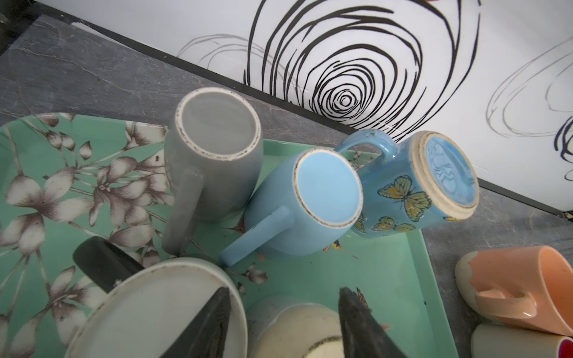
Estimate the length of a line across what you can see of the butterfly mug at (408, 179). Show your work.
True span ≈ 8.1 cm
Edge pixels: (401, 142), (419, 228)
Span in pixels = sqrt((419 - 401)^2 + (228 - 142)^2) = 88 px
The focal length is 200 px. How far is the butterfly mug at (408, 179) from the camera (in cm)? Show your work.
Distance = focal length * true span / span in pixels = 200 * 8.1 / 88 = 18.4 cm
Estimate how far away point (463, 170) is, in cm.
19.0
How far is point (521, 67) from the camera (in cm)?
26.1
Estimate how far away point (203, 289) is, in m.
0.093
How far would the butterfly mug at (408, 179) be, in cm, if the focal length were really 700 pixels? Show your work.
Distance = focal length * true span / span in pixels = 700 * 8.1 / 88 = 64.4 cm
